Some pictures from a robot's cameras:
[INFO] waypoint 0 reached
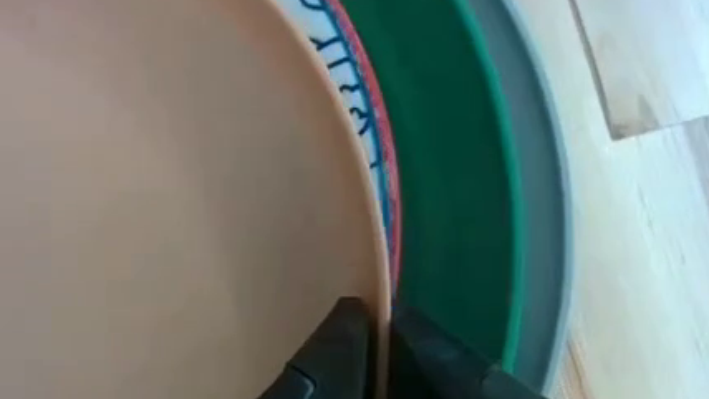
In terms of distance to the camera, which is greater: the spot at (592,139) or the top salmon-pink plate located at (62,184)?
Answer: The spot at (592,139)
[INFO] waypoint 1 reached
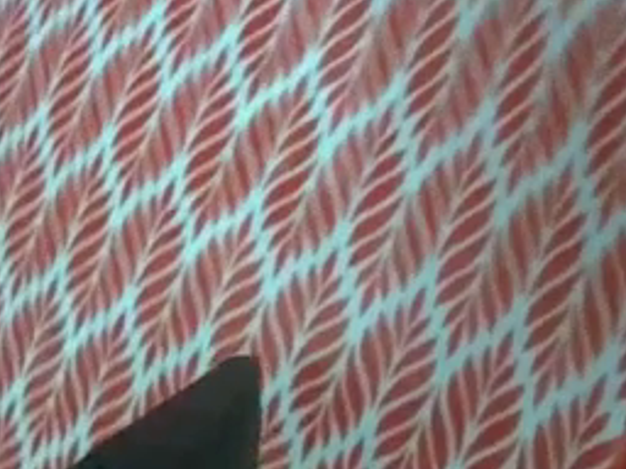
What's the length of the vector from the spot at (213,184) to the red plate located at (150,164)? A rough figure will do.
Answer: Approximately 1 cm
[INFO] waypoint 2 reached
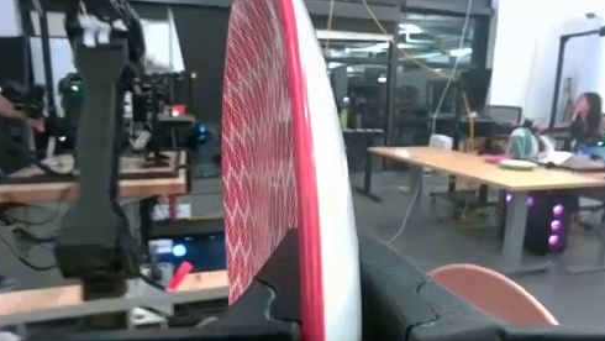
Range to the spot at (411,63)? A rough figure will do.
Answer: Approximately 417 cm
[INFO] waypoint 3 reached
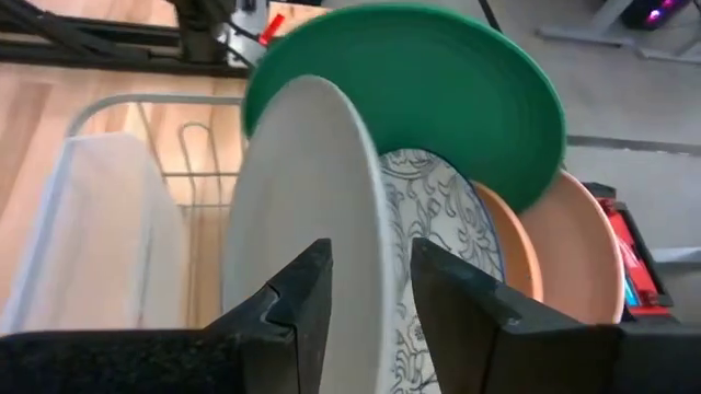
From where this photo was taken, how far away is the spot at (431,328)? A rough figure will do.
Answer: Approximately 9 cm
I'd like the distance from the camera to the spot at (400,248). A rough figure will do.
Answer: Approximately 29 cm
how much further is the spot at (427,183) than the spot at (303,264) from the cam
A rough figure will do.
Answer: Approximately 18 cm
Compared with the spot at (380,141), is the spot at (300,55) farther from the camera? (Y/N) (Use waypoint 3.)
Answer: N
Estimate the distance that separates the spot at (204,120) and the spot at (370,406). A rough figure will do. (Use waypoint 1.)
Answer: Approximately 5 cm
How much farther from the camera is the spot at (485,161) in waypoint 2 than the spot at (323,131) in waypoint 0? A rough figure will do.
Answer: 290 cm
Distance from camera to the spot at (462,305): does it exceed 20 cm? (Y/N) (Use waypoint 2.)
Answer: N
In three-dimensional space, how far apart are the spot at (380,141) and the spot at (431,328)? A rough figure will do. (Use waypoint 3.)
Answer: Approximately 21 cm
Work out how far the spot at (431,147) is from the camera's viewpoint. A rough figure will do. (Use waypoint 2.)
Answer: Approximately 376 cm
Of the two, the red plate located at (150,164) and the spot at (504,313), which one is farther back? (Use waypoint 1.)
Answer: The red plate located at (150,164)
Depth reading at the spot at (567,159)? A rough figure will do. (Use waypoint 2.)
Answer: Approximately 280 cm
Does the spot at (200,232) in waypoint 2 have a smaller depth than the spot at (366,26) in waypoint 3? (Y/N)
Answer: N
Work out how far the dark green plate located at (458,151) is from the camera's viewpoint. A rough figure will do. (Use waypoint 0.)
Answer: Approximately 13 cm
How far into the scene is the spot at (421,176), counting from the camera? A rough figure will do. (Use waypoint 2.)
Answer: Approximately 373 cm
